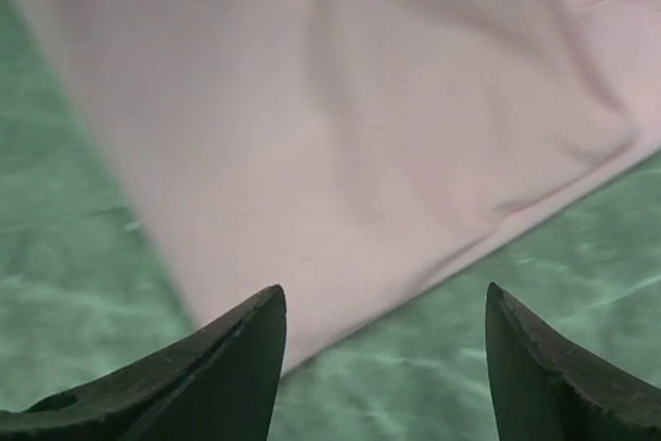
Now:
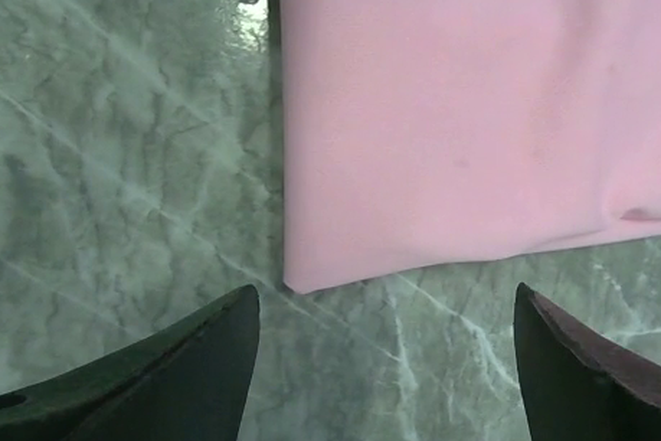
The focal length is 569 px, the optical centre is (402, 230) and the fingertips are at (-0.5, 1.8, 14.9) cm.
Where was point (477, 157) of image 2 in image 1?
[317, 248]
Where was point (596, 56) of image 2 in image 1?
[366, 124]
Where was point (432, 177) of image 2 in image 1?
[295, 277]
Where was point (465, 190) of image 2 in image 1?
[324, 274]
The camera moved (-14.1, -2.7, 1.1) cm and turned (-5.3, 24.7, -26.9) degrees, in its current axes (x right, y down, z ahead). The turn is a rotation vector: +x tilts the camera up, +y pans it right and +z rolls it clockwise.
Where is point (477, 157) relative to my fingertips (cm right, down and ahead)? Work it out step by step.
Match in image 1: (317, 248)
Lens distortion: small
Corrected for the turn = (317, 248) rotated by (5.3, -24.7, 26.9) degrees = (54, 83)
Parallax in x = 54 - 477 = -423 px
Pixels from centre = 54 - 402 = -348 px
Depth = (focal length * move right - pixels from centre * move ahead) / parallax = (569 * (-14.1) - (-348) * 1.1) / (-423) = (-8022.9 - (-382.8)) / (-423) = -7640.1 / (-423) = 18.1 cm
Right of the camera = (x - centre x) * depth / focal length = (477 - 402) * 18.1 / 569 = 2.4 cm
Down from the camera = (y - centre y) * depth / focal length = (157 - 230) * 18.1 / 569 = -2.3 cm
From the fingertips = (right, down, depth) - fingertips = (2.4, -2.3, 18.1) - (-0.5, 1.8, 14.9) = (2.9, -4.1, 3.2) cm
Is that point where the fingertips would close? no
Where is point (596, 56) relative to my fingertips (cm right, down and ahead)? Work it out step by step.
Match in image 1: (366, 124)
Lens distortion: small
Corrected for the turn = (366, 124) rotated by (5.3, -24.7, 26.9) degrees = (178, -13)
Parallax in x = 178 - 596 = -418 px
Pixels from centre = 178 - 402 = -224 px
Depth = (focal length * move right - pixels from centre * move ahead) / parallax = (569 * (-14.1) - (-224) * 1.1) / (-418) = (-8022.9 - (-246.4)) / (-418) = -7776.5 / (-418) = 18.6 cm
Right of the camera = (x - centre x) * depth / focal length = (596 - 402) * 18.6 / 569 = 6.3 cm
Down from the camera = (y - centre y) * depth / focal length = (56 - 230) * 18.6 / 569 = -5.7 cm
From the fingertips = (right, down, depth) - fingertips = (6.3, -5.7, 18.6) - (-0.5, 1.8, 14.9) = (6.8, -7.5, 3.7) cm
Is that point where the fingertips would close? no
